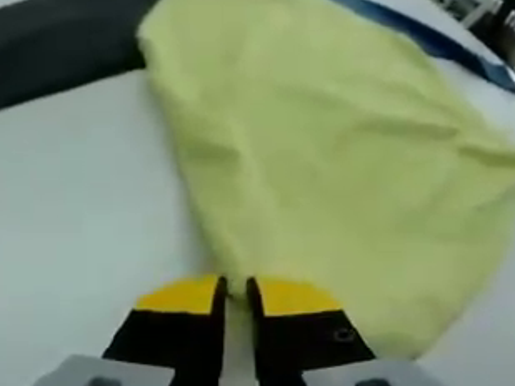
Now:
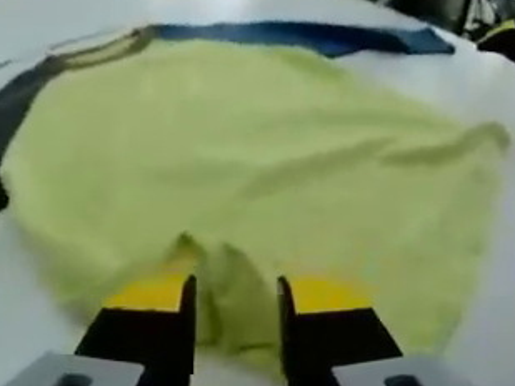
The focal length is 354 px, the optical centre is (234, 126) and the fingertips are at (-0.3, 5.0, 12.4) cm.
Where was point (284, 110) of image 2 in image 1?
[390, 79]
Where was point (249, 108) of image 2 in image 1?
[364, 66]
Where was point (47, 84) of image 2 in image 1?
out of view
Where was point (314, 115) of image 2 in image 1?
[410, 92]
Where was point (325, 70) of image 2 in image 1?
[423, 63]
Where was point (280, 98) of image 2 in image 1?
[388, 69]
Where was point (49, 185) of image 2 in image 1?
[186, 63]
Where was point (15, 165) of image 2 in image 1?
[155, 36]
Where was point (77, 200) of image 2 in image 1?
[216, 83]
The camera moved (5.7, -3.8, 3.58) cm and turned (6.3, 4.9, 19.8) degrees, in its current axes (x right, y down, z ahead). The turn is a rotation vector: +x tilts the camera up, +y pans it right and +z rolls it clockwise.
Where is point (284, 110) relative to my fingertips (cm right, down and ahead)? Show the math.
Same point in image 1: (390, 79)
Lens distortion: too large to triangulate
Estimated depth ≈ 27.6 cm
Right of the camera = (x − centre x) × depth / focal length = (284 − 234) × 27.6 / 354 = 3.9 cm
Down from the camera = (y − centre y) × depth / focal length = (110 − 126) × 27.6 / 354 = -1.2 cm
Offset = (right, down, depth) − fingertips = (3.9, -1.2, 27.6) − (-0.3, 5.0, 12.4) = (4.2, -6.2, 15.2) cm
Between the fingers? no
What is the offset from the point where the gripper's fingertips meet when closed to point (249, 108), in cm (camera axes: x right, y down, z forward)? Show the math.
Same point in image 1: (364, 66)
Lens distortion: too large to triangulate
Estimated depth ≈ 27.8 cm
Right of the camera = (x − centre x) × depth / focal length = (249 − 234) × 27.8 / 354 = 1.2 cm
Down from the camera = (y − centre y) × depth / focal length = (108 − 126) × 27.8 / 354 = -1.4 cm
Offset = (right, down, depth) − fingertips = (1.2, -1.4, 27.8) − (-0.3, 5.0, 12.4) = (1.5, -6.4, 15.4) cm
Between the fingers? no
